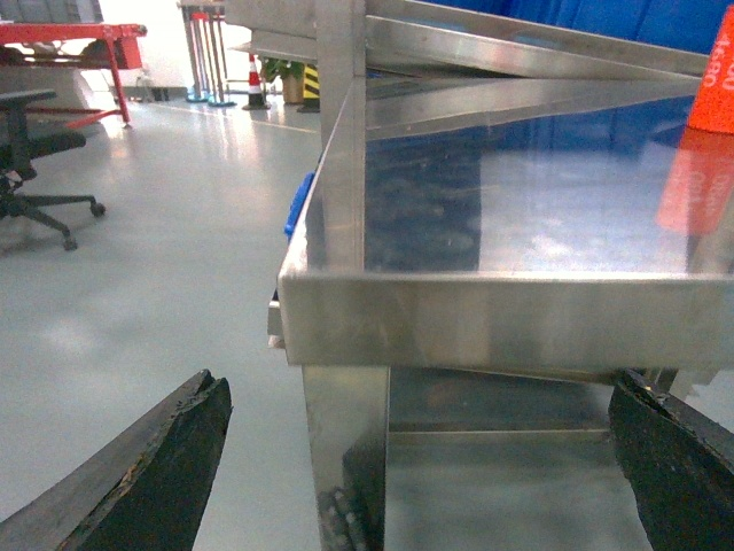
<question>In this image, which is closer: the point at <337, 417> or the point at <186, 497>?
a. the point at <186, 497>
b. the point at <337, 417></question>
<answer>a.</answer>
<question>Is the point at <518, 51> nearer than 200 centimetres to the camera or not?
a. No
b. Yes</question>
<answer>b.</answer>
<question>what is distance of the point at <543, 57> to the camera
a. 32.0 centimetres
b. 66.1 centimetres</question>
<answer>b.</answer>
